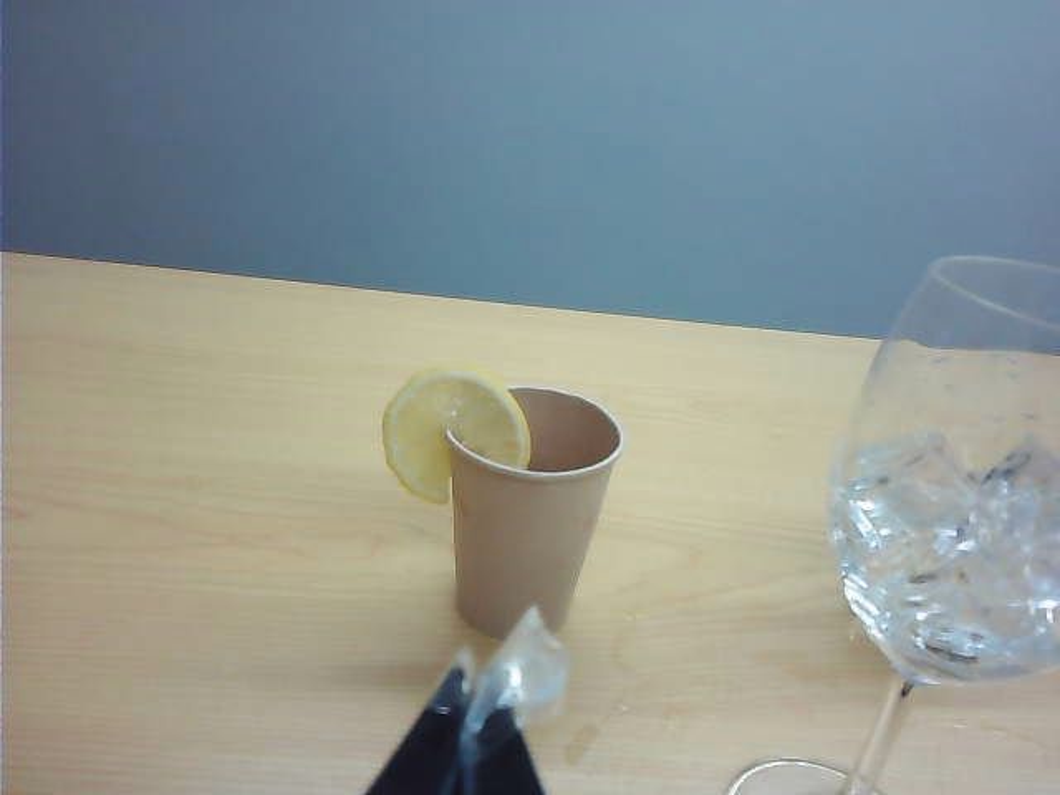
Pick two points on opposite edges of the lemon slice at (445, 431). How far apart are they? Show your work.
Physical size ≈ 5.7 cm
Endpoints: (386, 459), (516, 400)
Size in the image = √((516 - 386)² + (459 - 400)²) = 143 px
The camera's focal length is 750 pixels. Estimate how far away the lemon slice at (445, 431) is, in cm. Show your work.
Distance = focal length · physical size / size in the image = 750 · 5.7 / 143 = 29.9 cm
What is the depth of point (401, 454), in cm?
30.2
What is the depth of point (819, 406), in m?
0.597
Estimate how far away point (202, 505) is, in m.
0.391
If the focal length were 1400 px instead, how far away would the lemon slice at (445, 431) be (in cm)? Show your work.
Distance = focal length · physical size / size in the image = 1400 · 5.7 / 143 = 55.8 cm
